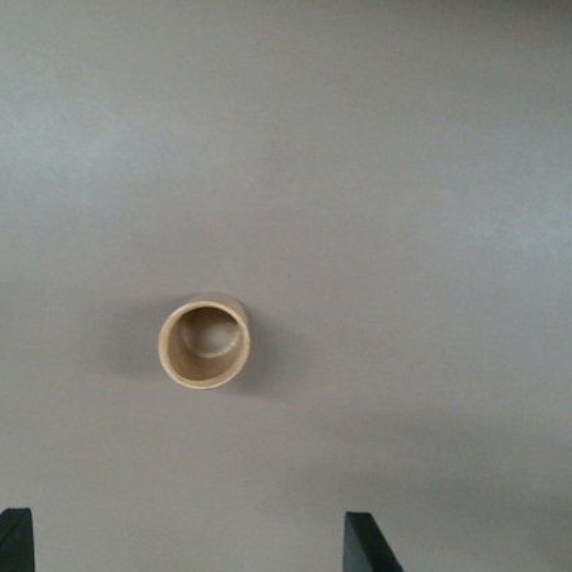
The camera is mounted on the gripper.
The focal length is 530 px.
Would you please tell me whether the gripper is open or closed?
The gripper is open, with a clear gap between its two dark fingers.
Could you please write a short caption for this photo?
Object on a plain surface
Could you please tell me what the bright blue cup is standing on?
The cup is actually tan-brown, not bright blue, and it stands on a plain greyish surface.
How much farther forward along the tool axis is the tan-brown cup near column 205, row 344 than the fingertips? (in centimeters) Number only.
43.2
